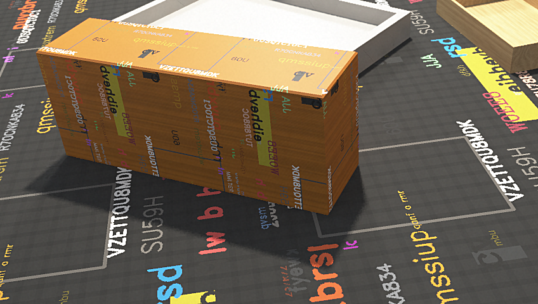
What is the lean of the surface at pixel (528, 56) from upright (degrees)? 0°.
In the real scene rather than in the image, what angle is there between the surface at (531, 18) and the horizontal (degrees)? 0°.
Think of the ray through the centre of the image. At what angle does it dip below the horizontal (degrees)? 34°.
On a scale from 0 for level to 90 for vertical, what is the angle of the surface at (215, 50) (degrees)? 0°.
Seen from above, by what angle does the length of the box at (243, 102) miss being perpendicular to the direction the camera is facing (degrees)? 25°.
